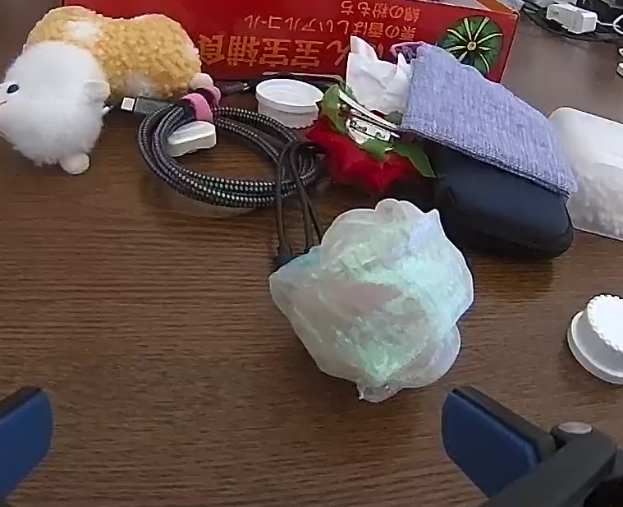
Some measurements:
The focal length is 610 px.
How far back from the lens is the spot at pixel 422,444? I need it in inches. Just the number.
7.8
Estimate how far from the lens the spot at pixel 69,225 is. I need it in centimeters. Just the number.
25.7
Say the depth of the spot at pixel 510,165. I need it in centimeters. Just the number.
29.4
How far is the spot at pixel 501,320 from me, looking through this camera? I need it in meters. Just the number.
0.255
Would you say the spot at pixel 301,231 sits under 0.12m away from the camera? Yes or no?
no
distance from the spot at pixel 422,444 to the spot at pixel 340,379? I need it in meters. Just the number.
0.038
